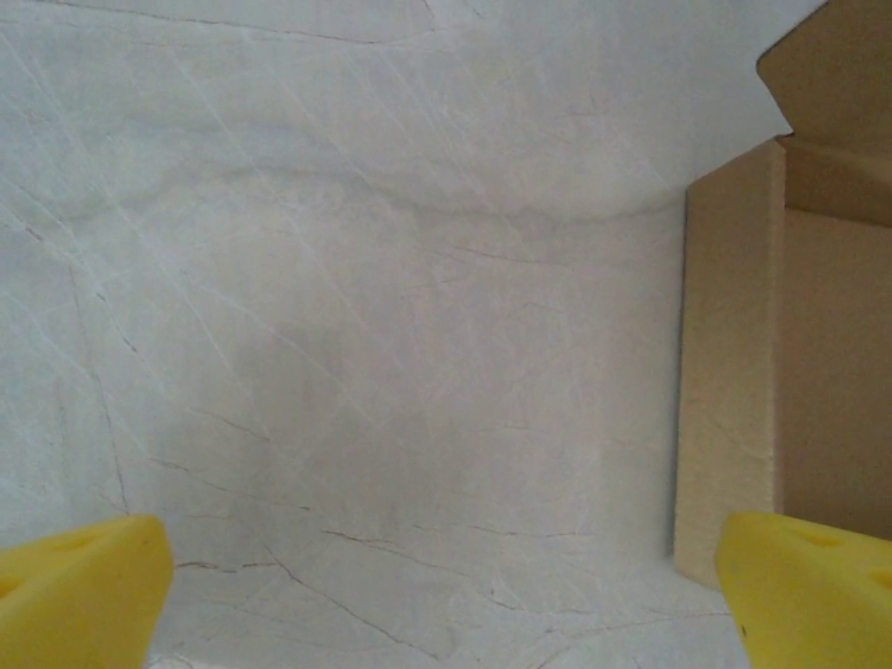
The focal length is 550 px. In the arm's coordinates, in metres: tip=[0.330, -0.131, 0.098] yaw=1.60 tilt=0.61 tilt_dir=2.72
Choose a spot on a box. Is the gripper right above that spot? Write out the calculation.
Box: pixel (828, 237)
Going straight down, the gripper lands at: (365, 473)
Gap right in the picture ≈ 0.181 m
Gap up in the picture ≈ 0.084 m
Picture right, in the arm's axes = (cos(yaw), sin(yaw)) = (cos(1.60), sin(1.60)) = (-0.029, 1.000)
Picture up, in the arm's axes = (-sin(yaw), cos(yaw)) = (-1.000, -0.029)
Move = gap right × picture right + gap up × picture up = 0.181 × (-0.029, 1.000) + 0.084 × (-1.000, -0.029) = (-0.089, 0.179) m
New position = tip + move = (0.330, -0.131) + (-0.089, 0.179) = (0.241, 0.048) m
Length of the move = √((-0.089)² + 0.179²) = 0.200 m
Lined up (within 0.02 m)? 0.200 ≥ 0.02, so no
